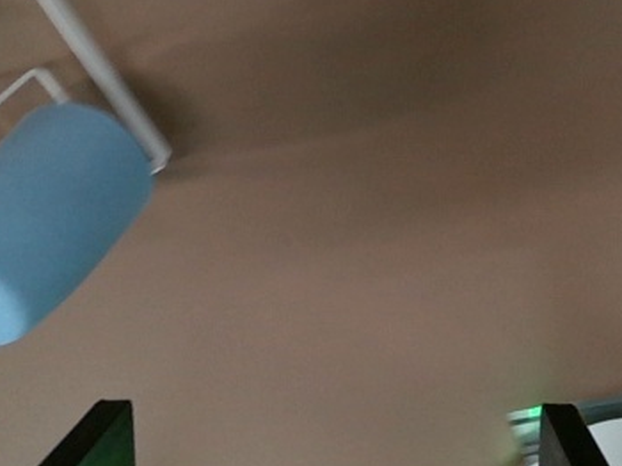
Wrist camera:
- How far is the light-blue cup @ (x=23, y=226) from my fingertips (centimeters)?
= 19.9
